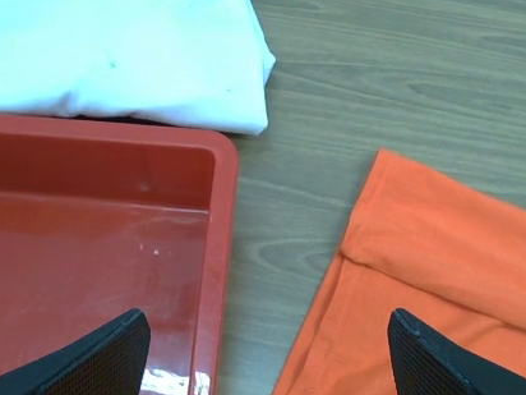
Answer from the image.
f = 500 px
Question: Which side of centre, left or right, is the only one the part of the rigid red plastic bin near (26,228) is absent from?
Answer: right

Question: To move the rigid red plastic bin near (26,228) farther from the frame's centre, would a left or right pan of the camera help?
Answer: right

